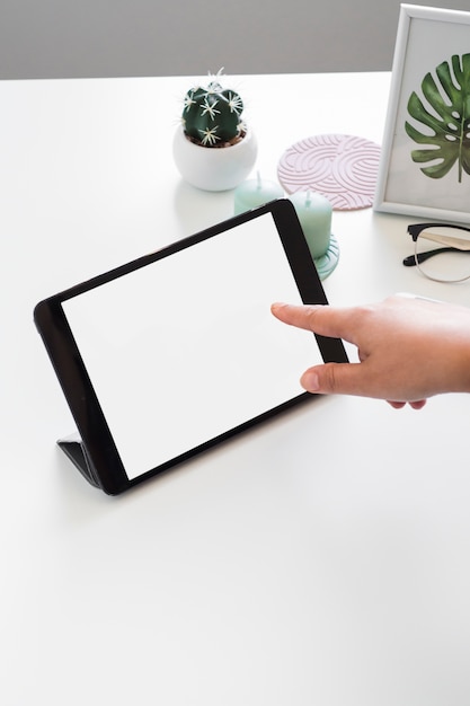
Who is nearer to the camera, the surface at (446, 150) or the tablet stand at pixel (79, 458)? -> The tablet stand at pixel (79, 458)
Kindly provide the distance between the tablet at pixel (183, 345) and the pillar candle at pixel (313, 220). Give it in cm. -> 18 cm
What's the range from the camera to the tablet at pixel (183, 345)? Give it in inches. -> 38 in
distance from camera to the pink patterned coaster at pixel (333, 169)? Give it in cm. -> 119 cm
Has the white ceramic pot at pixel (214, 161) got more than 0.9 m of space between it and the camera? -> Yes
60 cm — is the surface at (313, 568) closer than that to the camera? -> No
